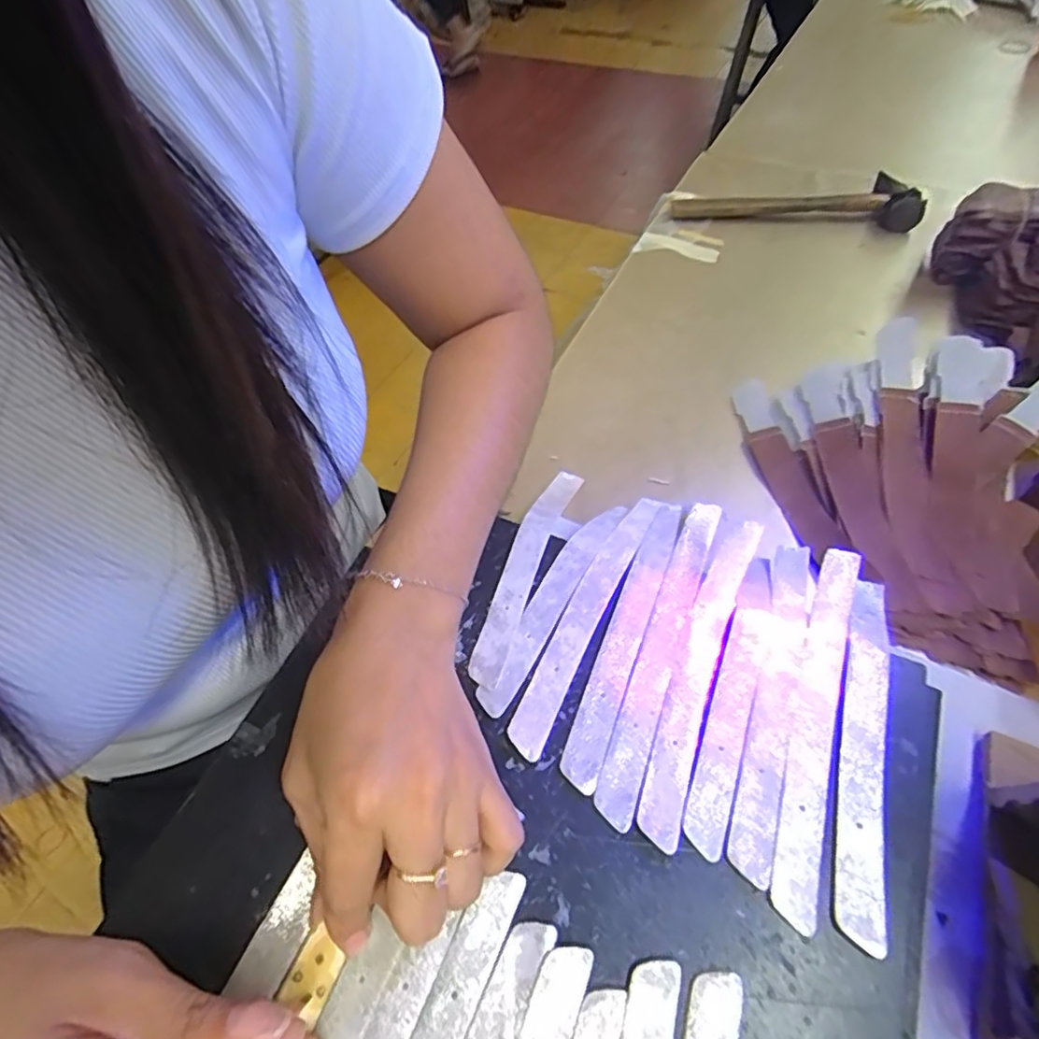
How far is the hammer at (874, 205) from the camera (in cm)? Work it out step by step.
Opposite edges: (674, 194), (927, 208)
True size across the view: about 27.3 cm
Size in the image = sqrt((927 - 674)^2 + (208 - 194)^2) = 253 px
Focal length: about 580 px
Distance = focal length * true size / size in the image = 580 * 27.3 / 253 = 62.6 cm
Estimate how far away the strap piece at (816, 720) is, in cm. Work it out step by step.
Opposite edges: (836, 549), (791, 925)
True size across the view: about 18.5 cm
Size in the image = sqrt((836 - 791)^2 + (925 - 549)^2) = 379 px
Distance = focal length * true size / size in the image = 580 * 18.5 / 379 = 28.3 cm
